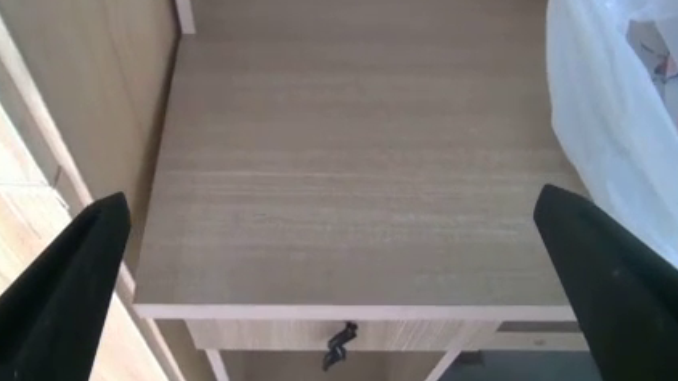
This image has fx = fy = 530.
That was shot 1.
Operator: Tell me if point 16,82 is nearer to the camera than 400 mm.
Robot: yep
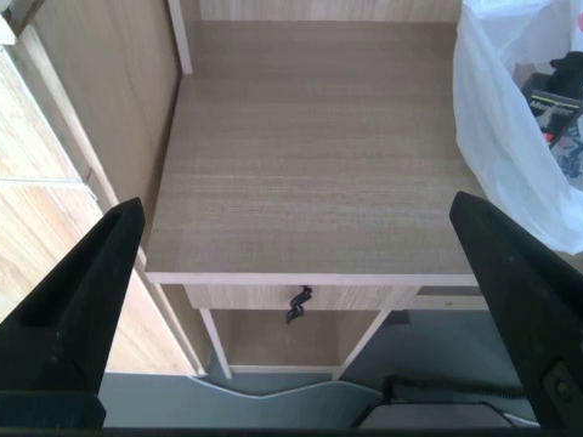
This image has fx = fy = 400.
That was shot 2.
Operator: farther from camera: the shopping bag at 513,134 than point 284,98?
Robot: nope
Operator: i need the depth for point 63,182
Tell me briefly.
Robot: 317 mm.
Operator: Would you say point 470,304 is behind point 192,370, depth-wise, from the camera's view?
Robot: nope
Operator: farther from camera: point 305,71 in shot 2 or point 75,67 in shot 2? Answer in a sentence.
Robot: Point 305,71 in shot 2, it's more distant.
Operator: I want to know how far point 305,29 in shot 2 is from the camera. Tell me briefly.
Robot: Somewhere near 656 mm.
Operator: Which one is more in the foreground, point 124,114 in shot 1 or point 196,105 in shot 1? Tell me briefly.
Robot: point 124,114 in shot 1
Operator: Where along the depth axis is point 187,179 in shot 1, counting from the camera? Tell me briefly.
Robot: Roughly 454 mm.
